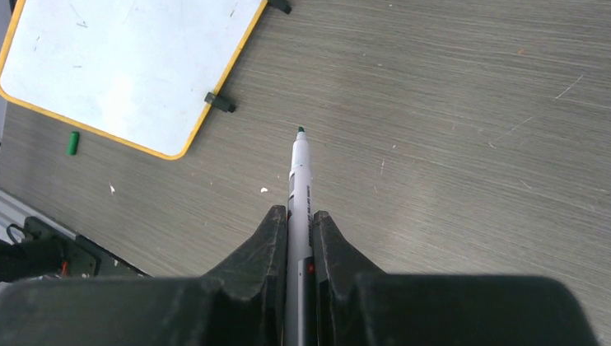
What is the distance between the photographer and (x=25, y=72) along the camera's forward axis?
1.235 ft

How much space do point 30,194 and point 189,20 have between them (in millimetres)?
505

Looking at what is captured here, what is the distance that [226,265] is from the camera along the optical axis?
0.088 m

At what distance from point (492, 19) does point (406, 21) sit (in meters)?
0.083

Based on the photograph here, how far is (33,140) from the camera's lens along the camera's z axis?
65.1 cm

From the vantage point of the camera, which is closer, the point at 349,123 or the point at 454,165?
the point at 454,165

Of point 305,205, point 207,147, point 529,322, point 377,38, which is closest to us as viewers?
point 529,322

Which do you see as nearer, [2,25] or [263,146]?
[263,146]

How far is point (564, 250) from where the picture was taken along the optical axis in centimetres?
32.6

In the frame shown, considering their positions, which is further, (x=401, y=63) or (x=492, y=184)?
(x=401, y=63)

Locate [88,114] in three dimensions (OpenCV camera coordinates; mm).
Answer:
(-255, -68, 418)

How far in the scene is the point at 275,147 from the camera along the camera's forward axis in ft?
1.464

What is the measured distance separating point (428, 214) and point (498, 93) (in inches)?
5.45

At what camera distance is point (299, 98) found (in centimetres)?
43.2

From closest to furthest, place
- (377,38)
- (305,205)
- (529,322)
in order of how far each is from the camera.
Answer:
(529,322), (305,205), (377,38)

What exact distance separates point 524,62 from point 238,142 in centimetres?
33.2

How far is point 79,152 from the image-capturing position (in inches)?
23.61

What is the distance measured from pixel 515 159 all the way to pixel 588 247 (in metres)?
0.101

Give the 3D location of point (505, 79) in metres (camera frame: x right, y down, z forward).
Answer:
(0.194, -0.091, 0.342)

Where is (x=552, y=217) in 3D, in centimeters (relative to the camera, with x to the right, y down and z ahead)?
(23.2, 4.1, 32.9)

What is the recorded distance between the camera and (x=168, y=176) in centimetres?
52.1

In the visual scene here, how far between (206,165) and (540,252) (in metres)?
0.403

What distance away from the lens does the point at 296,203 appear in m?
0.139
